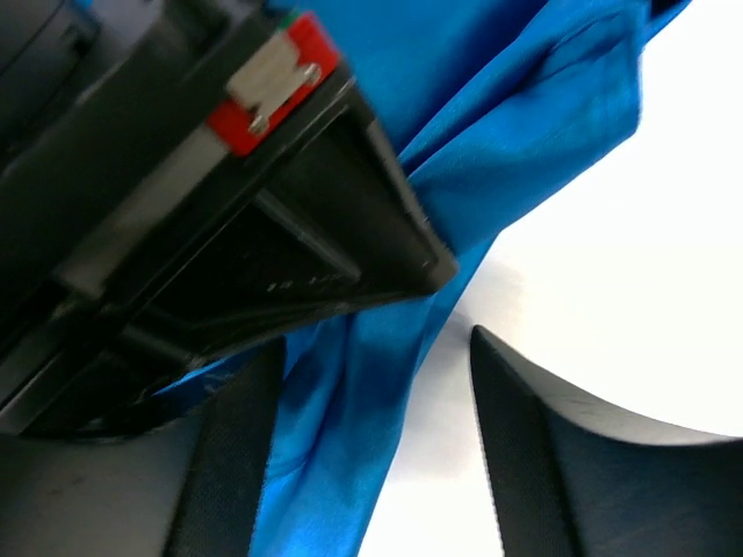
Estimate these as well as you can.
To be level with the blue cloth located at <499, 98>, the gripper must still advance three centimetres.
Measured sideways from the fingers, the position of the blue cloth located at <499, 98> is three centimetres to the right.
